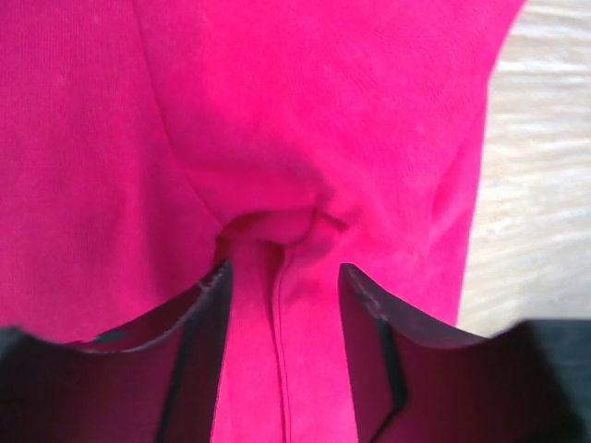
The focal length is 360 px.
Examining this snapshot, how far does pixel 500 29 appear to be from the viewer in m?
0.174

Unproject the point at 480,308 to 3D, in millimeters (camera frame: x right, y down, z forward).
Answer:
(118, 54, 230)

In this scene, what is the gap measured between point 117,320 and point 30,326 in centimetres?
2.8

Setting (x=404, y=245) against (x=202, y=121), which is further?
(x=404, y=245)

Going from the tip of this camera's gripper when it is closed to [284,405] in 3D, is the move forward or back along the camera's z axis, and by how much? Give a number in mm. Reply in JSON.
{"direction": "forward", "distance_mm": 33}

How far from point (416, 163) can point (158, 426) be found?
150 mm

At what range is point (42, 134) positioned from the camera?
11.2 centimetres

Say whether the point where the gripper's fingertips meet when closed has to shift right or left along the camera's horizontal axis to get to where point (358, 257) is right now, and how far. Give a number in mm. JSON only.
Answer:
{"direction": "right", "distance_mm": 34}

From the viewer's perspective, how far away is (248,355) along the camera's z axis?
170 mm

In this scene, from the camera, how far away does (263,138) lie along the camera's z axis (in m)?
0.140

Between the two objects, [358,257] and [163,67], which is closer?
[163,67]

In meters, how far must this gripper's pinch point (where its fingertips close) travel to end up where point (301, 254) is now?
0.014

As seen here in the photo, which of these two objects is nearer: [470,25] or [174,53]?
[174,53]

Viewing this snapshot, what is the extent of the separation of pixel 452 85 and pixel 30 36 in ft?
0.552

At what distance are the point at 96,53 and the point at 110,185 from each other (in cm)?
4.2

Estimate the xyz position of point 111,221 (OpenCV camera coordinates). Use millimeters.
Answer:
(-66, -1, 129)

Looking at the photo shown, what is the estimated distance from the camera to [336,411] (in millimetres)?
198

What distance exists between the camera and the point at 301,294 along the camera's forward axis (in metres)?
0.168

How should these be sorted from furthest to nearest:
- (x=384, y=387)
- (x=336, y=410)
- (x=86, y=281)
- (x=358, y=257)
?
(x=336, y=410)
(x=358, y=257)
(x=86, y=281)
(x=384, y=387)

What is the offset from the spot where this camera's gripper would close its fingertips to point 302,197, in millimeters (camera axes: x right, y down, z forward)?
(6, -29, 4)

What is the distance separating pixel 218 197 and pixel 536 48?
186 mm

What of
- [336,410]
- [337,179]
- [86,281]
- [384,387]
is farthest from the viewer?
[336,410]

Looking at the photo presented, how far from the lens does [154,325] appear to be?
81 millimetres

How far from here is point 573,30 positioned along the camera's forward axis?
0.198 metres

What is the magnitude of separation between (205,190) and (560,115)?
0.690 ft

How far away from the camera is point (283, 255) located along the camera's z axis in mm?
163

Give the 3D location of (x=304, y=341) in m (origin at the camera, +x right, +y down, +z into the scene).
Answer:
(0.004, 0.058, 0.178)
